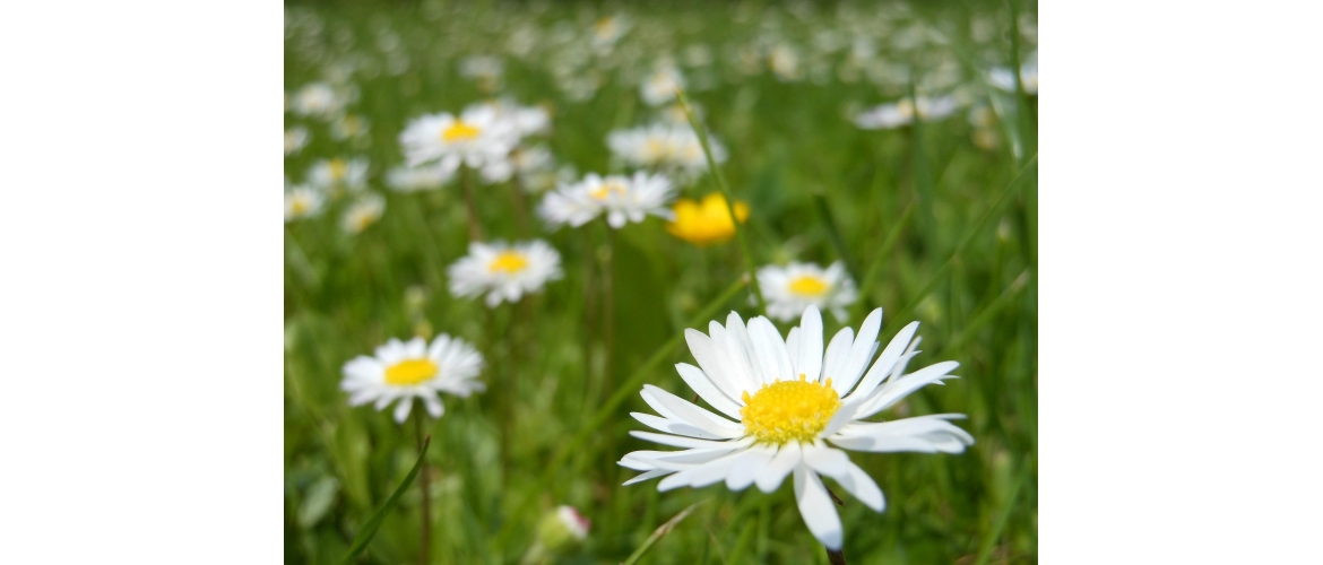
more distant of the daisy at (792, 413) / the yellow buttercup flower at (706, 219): yellow buttercup flower
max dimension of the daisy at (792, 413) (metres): 0.025
